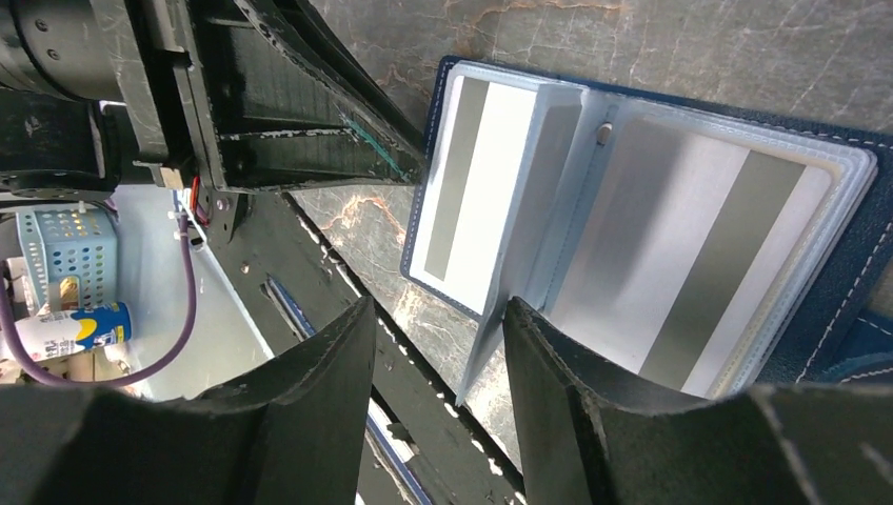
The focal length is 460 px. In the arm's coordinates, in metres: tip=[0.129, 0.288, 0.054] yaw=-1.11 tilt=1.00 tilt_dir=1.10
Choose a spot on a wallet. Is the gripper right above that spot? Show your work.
Wallet: pixel (677, 218)
Where the gripper would land: (524, 281)
Offset right in the image ≈ 0.057 m
Offset up in the image ≈ 0.029 m
Image right, in the arm's axes = (cos(yaw), sin(yaw)) = (cos(-1.11), sin(-1.11)) = (0.445, -0.896)
Image up, in the arm's axes = (-sin(yaw), cos(yaw)) = (0.896, 0.445)
Move = offset right · image right + offset up · image up = 0.057 · (0.445, -0.896) + 0.029 · (0.896, 0.445) = (0.051, -0.038) m
Target = tip + move = (0.129, 0.288) + (0.051, -0.038) = (0.180, 0.250) m
Length of the move = √(0.051² + (-0.038)²) = 0.064 m
Lined up (within 0.02 m)? 0.064 ≥ 0.02, so no
